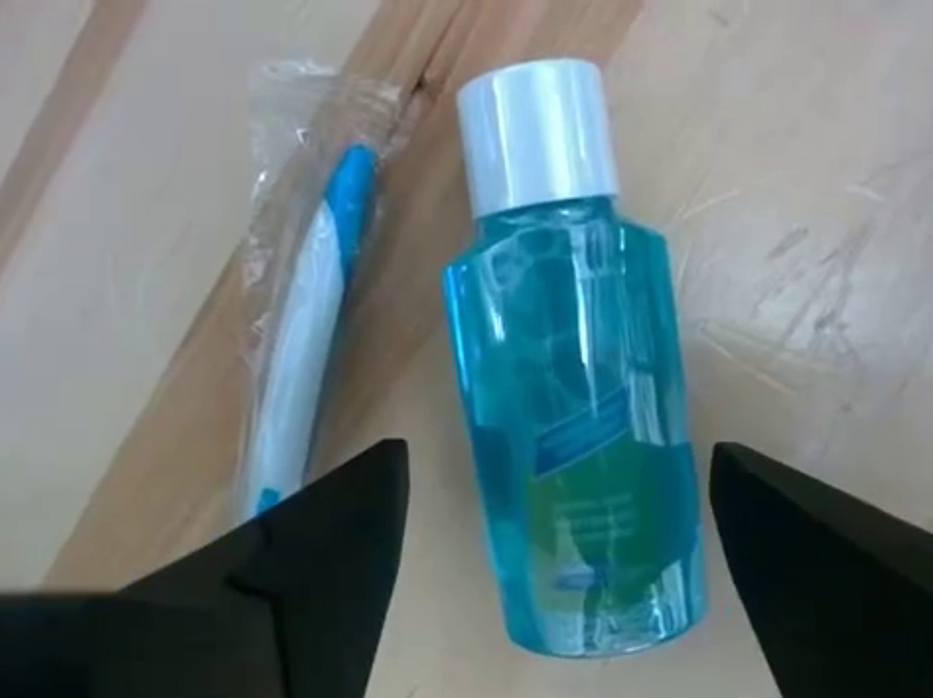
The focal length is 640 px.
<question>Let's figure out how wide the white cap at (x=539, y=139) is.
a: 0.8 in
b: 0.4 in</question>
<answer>a</answer>
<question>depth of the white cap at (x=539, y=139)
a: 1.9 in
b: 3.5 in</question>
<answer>b</answer>
